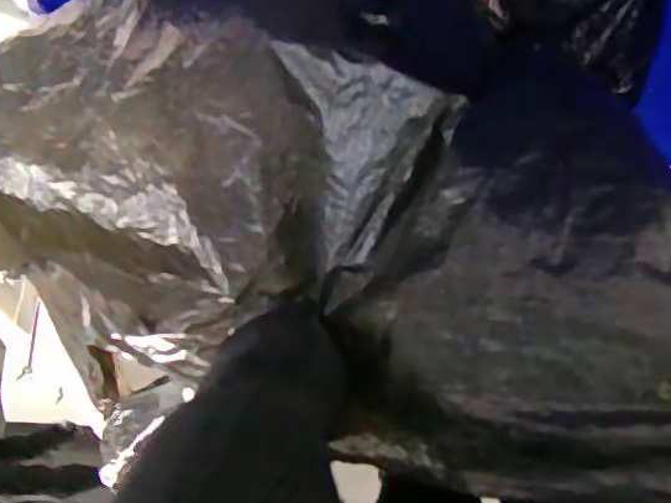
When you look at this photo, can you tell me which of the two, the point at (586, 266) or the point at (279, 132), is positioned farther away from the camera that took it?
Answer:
The point at (279, 132).
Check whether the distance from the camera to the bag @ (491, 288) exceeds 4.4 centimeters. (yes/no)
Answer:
Yes.
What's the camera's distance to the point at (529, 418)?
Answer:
8.7 centimeters.
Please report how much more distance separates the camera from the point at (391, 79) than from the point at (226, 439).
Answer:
3.7 centimeters.
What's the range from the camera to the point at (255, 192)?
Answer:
11.4 centimeters.
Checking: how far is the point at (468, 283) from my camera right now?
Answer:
9.6 centimeters.
